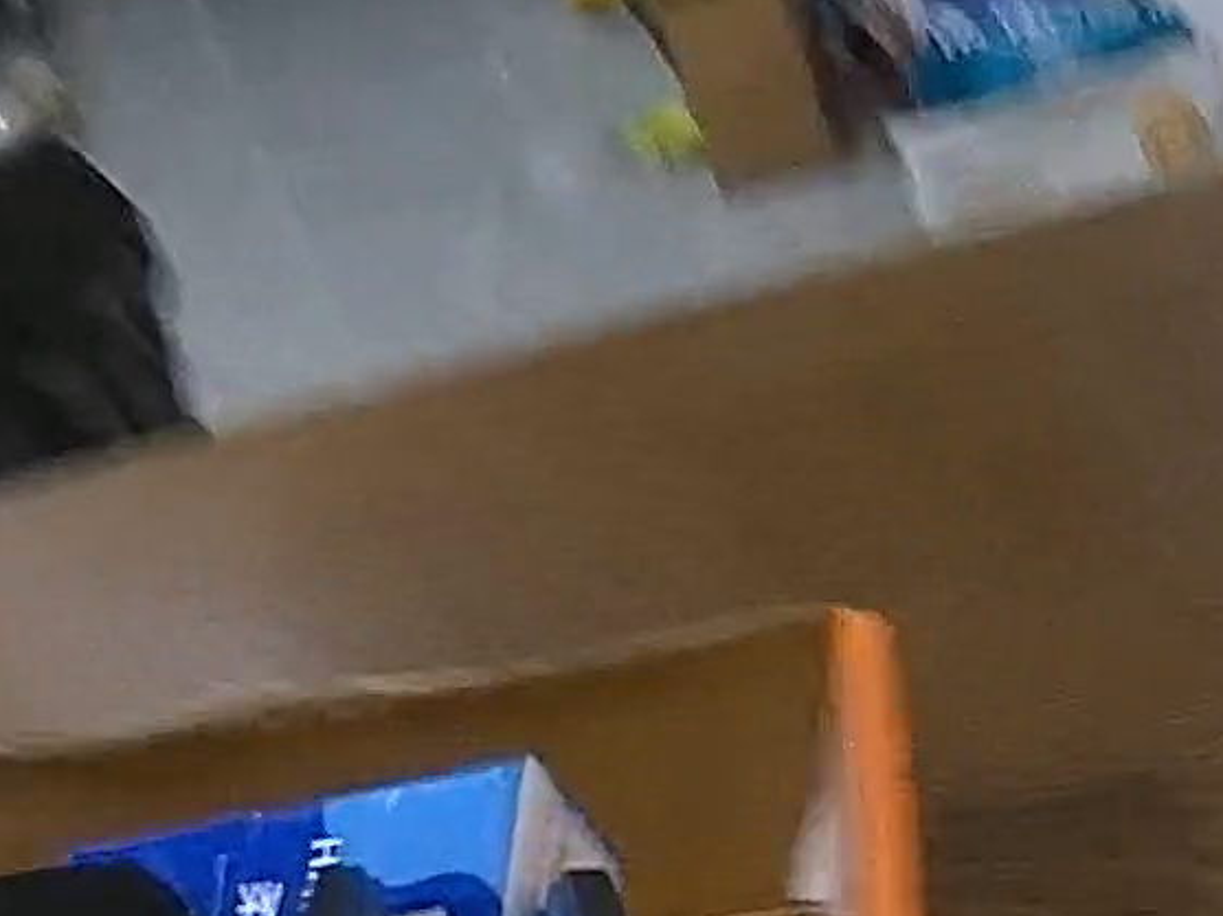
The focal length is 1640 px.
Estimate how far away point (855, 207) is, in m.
1.835
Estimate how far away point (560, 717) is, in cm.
24.1
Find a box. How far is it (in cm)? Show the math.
Pixel: (730, 5)
Endpoints: (671, 64), (811, 25)
Span in pixels = sqrt((811 - 671)**2 + (64 - 25)**2) = 145 px
True span ~ 17.3 cm
Depth = focal length * true span / span in pixels = 1640 * 17.3 / 145 = 195.7 cm
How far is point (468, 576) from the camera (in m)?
0.372
